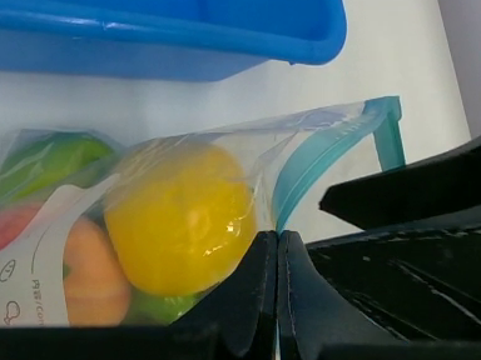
depth check: the surface at [212, 202] vs the surface at [70, 69], which is farther
Options: the surface at [212, 202] | the surface at [70, 69]
the surface at [70, 69]
Can you measure the surface at [279, 108] to the zip-top bag @ [54, 242]?
Options: 557 mm | 153 mm | 292 mm
292 mm
Camera distance of the zip-top bag @ [54, 242]?
Options: 237 mm | 393 mm
237 mm
The surface at [199, 276]: less than 160 mm from camera?
Options: No | Yes
No
If I'm looking through this camera, how far away is the surface at [282, 305]?
Options: 146 mm | 92 mm | 58 mm | 36 mm
92 mm
